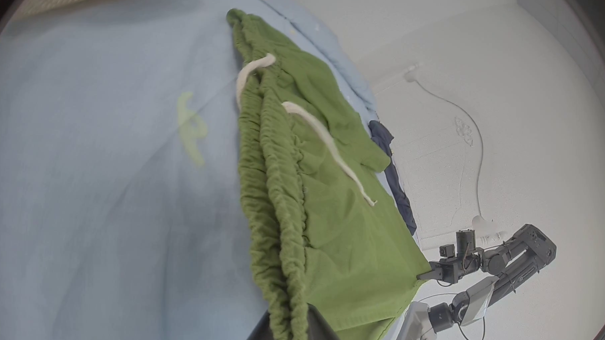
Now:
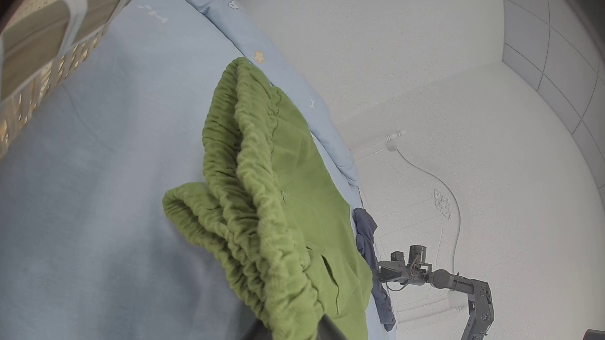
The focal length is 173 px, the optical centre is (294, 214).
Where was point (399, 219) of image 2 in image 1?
[421, 146]
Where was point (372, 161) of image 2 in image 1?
[391, 93]
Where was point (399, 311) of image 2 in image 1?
[424, 237]
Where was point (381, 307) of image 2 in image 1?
[400, 204]
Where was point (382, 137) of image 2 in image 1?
[400, 69]
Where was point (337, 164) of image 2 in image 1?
[350, 86]
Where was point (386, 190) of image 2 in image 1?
[406, 119]
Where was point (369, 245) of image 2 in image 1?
[384, 145]
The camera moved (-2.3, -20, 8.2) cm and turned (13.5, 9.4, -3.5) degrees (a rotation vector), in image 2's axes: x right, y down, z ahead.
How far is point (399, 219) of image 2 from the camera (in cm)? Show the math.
Same point in image 1: (421, 146)
Lens distortion: too large to triangulate
Depth ≈ 110.3 cm
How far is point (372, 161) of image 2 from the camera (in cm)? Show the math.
Same point in image 1: (391, 93)
Lens distortion: too large to triangulate
Depth ≈ 134.3 cm
